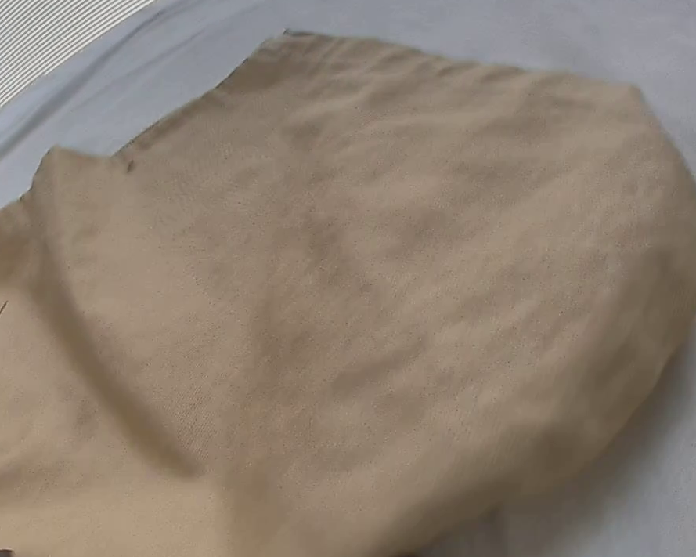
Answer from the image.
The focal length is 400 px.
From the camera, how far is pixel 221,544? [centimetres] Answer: 7.8 cm or so.
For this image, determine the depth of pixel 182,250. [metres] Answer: 0.160 m.
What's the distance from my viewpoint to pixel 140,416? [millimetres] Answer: Roughly 109 mm.
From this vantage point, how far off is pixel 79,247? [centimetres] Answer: It's roughly 14.9 cm from the lens.
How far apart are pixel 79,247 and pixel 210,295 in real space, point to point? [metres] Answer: roughly 0.068 m
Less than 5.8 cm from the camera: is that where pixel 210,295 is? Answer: Nope.
